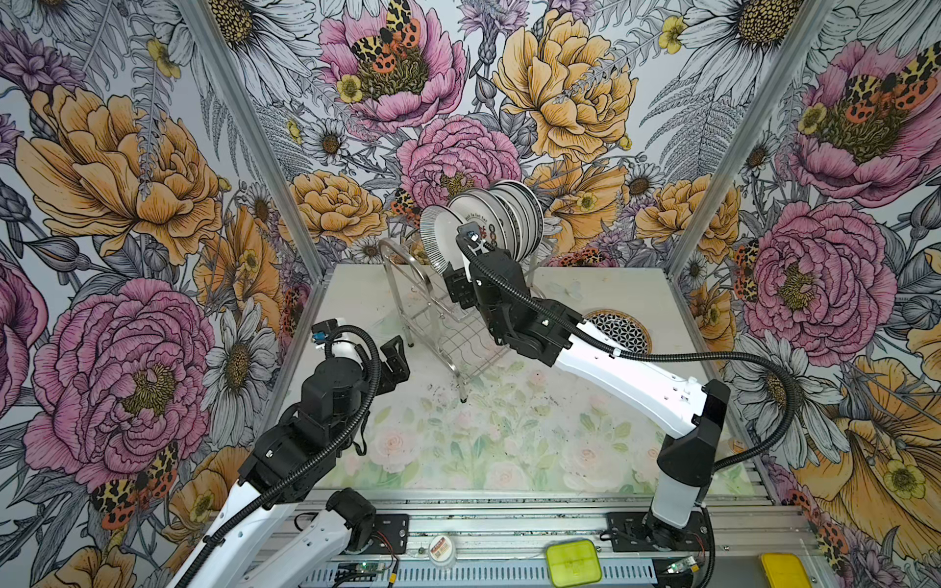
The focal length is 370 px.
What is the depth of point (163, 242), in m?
0.66
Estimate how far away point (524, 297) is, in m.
0.42
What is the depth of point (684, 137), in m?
0.94
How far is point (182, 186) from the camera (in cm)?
70.3
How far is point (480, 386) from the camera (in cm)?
97.0
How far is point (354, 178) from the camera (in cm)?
101.8
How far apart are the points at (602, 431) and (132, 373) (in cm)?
92.7
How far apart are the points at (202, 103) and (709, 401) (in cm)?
104.1
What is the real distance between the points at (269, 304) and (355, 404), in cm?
66.6
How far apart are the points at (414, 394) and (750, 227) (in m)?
0.94
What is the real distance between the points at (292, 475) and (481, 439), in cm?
52.1
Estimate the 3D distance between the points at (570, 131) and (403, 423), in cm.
83.4
